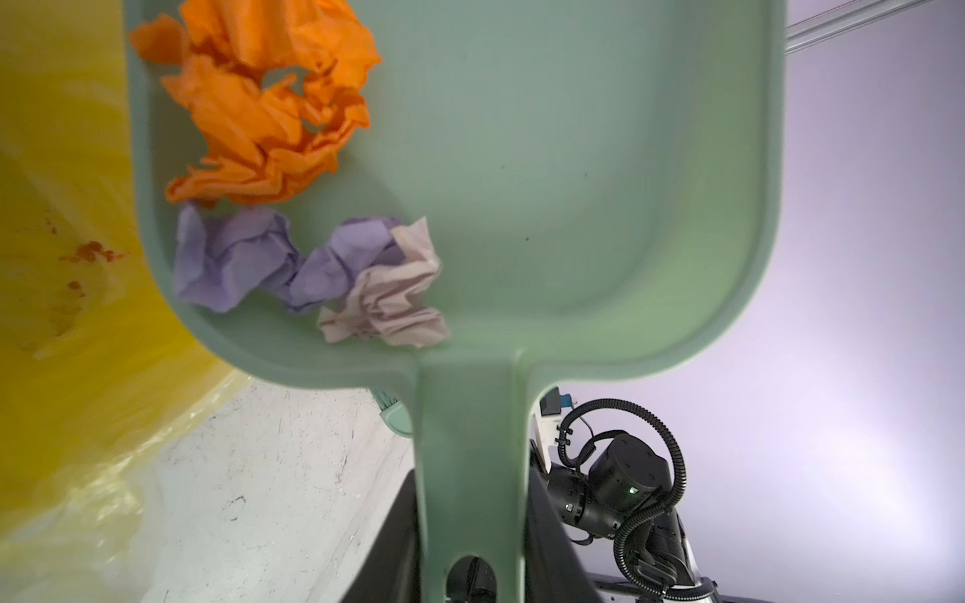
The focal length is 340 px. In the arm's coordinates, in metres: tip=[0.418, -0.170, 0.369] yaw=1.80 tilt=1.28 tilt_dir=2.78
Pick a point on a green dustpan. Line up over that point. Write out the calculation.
Green dustpan: pixel (548, 183)
Spot straight below the gripper: (30, 485)
Error right in the picture ~ -0.021 m (as if seen from straight overhead; perspective puts the point's pixel right of the landing spot)
Error up in the picture ~ 0.072 m
Picture right, in the arm's axes = (cos(yaw), sin(yaw)) = (cos(1.80), sin(1.80)) = (-0.227, 0.974)
Picture up, in the arm's axes = (-sin(yaw), cos(yaw)) = (-0.974, -0.227)
Move = error right * picture right + error up * picture up = -0.021 * (-0.227, 0.974) + 0.072 * (-0.974, -0.227) = (-0.065, -0.037) m
Target = tip + move = (0.418, -0.170) + (-0.065, -0.037) = (0.353, -0.207) m
Length of the move = sqrt((-0.065)**2 + (-0.037)**2) = 0.075 m
Lined up to begin with (within 0.02 m)? 0.075 >= 0.02, so no
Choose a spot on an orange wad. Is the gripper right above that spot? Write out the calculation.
Orange wad: pixel (266, 104)
Spot straight below the gripper: (30, 485)
Error right in the picture ~ -0.071 m (as if seen from straight overhead; perspective puts the point's pixel right of the landing spot)
Error up in the picture ~ 0.074 m
Picture right, in the arm's axes = (cos(yaw), sin(yaw)) = (cos(1.80), sin(1.80)) = (-0.227, 0.974)
Picture up, in the arm's axes = (-sin(yaw), cos(yaw)) = (-0.974, -0.227)
Move = error right * picture right + error up * picture up = -0.071 * (-0.227, 0.974) + 0.074 * (-0.974, -0.227) = (-0.056, -0.086) m
Target = tip + move = (0.418, -0.170) + (-0.056, -0.086) = (0.362, -0.256) m
Length of the move = sqrt((-0.056)**2 + (-0.086)**2) = 0.103 m
Lined up (within 0.02 m)? 0.103 >= 0.02, so no
